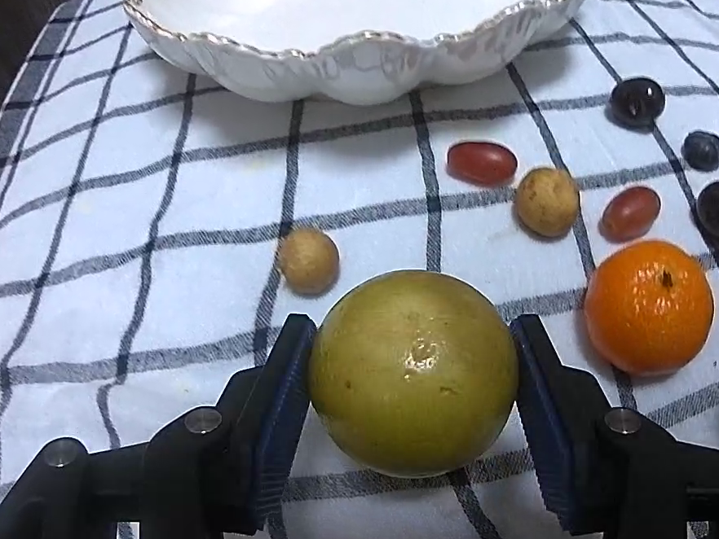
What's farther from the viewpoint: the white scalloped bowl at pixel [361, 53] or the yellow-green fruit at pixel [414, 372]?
white scalloped bowl

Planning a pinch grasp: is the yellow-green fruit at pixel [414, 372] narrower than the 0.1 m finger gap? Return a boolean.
true

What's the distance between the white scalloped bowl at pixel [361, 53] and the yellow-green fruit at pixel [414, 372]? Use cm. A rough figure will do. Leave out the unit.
12

